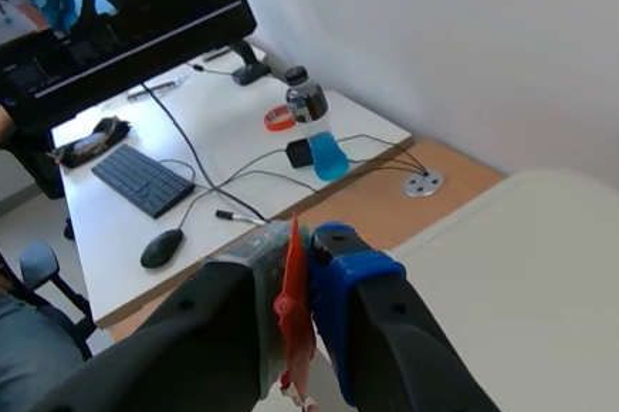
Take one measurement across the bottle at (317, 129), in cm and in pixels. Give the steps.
True size ≈ 22.8 cm
Edges: (293, 69), (337, 178)
Size in the image = √((337 − 293)² + (178 − 69)²) = 118 px
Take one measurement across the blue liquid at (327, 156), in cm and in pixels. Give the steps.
True size ≈ 9.4 cm
Edges: (316, 134), (338, 177)
Size in the image = √((338 − 316)² + (177 − 134)²) = 48 px
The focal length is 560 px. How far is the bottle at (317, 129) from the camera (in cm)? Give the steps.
Depth = focal length × true size / size in the image = 560 × 22.8 / 118 = 108.2 cm
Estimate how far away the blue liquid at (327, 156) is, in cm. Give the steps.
Depth = focal length × true size / size in the image = 560 × 9.4 / 48 = 109.7 cm
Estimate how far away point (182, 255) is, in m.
1.047
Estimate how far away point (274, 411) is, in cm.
47.1
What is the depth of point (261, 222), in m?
1.048
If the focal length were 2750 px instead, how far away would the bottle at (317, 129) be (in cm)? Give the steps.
Depth = focal length × true size / size in the image = 2750 × 22.8 / 118 = 531.4 cm
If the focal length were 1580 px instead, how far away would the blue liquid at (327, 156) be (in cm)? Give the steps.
Depth = focal length × true size / size in the image = 1580 × 9.4 / 48 = 309.4 cm
